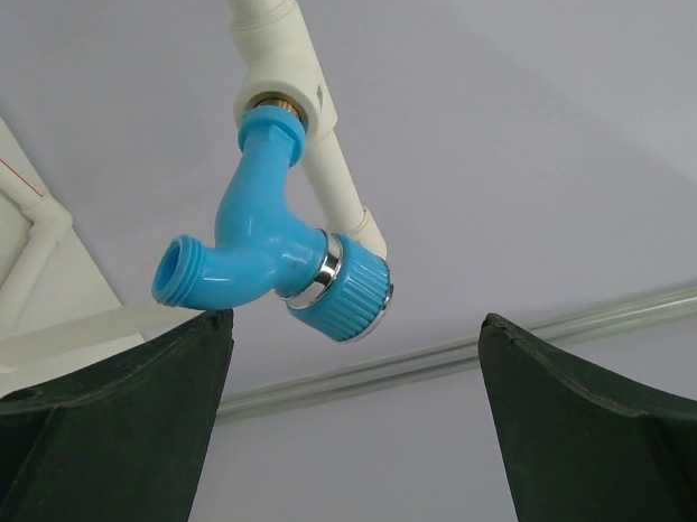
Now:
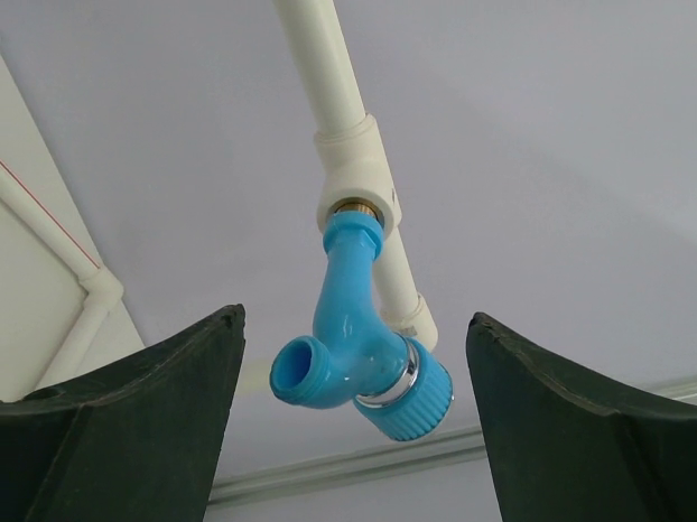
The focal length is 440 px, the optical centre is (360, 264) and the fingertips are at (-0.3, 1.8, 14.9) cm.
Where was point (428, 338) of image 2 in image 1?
[376, 252]
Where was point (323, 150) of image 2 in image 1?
[239, 40]
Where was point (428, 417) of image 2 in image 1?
[362, 311]
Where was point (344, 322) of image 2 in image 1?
[249, 221]
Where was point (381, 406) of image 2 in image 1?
[307, 305]
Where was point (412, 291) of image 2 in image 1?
[357, 205]
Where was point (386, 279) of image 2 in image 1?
[325, 188]
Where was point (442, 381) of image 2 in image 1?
[374, 274]
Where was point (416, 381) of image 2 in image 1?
[338, 274]
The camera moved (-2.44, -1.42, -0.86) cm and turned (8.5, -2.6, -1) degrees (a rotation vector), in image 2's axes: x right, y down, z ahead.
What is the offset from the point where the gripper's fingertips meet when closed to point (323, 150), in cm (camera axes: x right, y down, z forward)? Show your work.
In image 1: (239, 40)
Lens distortion: small
Corrected for the turn = (239, 40) rotated by (-8.5, 2.6, 1) degrees = (270, 117)
Shift in x = 270 - 323 = -53 px
Pixels from centre = 270 - 360 = -90 px
Depth = (focal length * move right - pixels from centre * move ahead) / shift = (440 * (-2.44) - (-90) * (-0.86)) / (-53) = (-1073.6 - 77.4) / (-53) = -1151 / (-53) = 21.7 cm
Right of the camera = (x - centre x) * depth / focal length = (323 - 360) * 21.7 / 440 = -1.8 cm
Down from the camera = (y - centre y) * depth / focal length = (150 - 264) * 21.7 / 440 = -5.6 cm
Offset = (right, down, depth) - fingertips = (-1.8, -5.6, 21.7) - (-0.3, 1.8, 14.9) = (-1.5, -7.4, 6.8) cm
Would the fingertips close on that exact spot? no
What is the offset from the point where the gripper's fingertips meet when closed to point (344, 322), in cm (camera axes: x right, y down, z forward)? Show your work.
In image 1: (249, 221)
Lens distortion: small
Corrected for the turn = (249, 221) rotated by (-8.5, 2.6, 1) degrees = (271, 285)
Shift in x = 271 - 344 = -73 px
Pixels from centre = 271 - 360 = -89 px
Depth = (focal length * move right - pixels from centre * move ahead) / shift = (440 * (-2.44) - (-89) * (-0.86)) / (-73) = (-1073.6 - 76.54) / (-73) = -1150.14 / (-73) = 15.8 cm
Right of the camera = (x - centre x) * depth / focal length = (344 - 360) * 15.8 / 440 = -0.6 cm
Down from the camera = (y - centre y) * depth / focal length = (322 - 264) * 15.8 / 440 = 2.1 cm
Offset = (right, down, depth) - fingertips = (-0.6, 2.1, 15.8) - (-0.3, 1.8, 14.9) = (-0.3, 0.3, 0.9) cm
Would the fingertips close on that exact spot? yes
